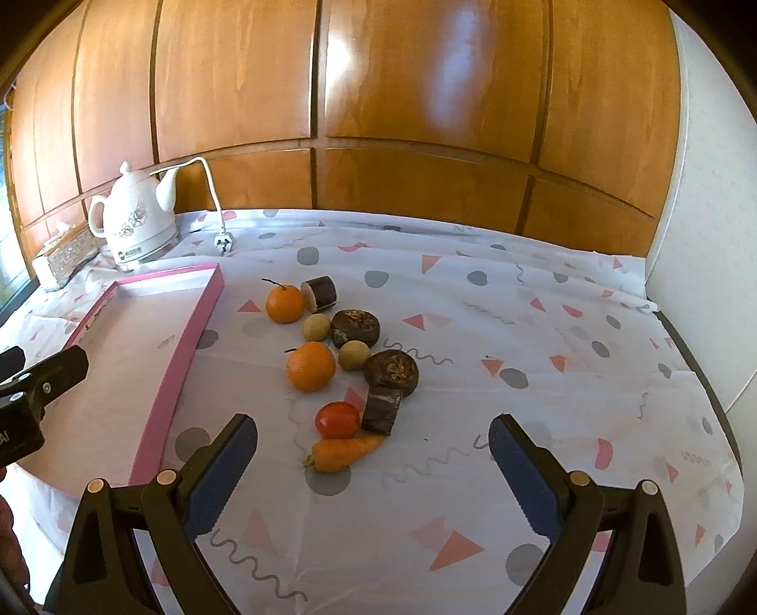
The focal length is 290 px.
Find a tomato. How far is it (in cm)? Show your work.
Position in the image: (337, 419)
Edge pixels: (314, 420), (359, 419)
Apparent span = √((359 - 314)² + (420 - 419)²) = 45 px
Physical span ≈ 3.1 cm
Depth = focal length × physical span / apparent span = 290 × 3.1 / 45 = 20.0 cm
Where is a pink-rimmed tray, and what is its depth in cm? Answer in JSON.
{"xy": [140, 334], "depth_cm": 25.4}
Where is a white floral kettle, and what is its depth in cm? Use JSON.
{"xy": [137, 210], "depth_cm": 34.5}
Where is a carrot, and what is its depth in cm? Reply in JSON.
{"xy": [332, 455], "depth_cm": 16.7}
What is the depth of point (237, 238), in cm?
45.6
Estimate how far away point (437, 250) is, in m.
0.43
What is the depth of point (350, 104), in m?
0.38
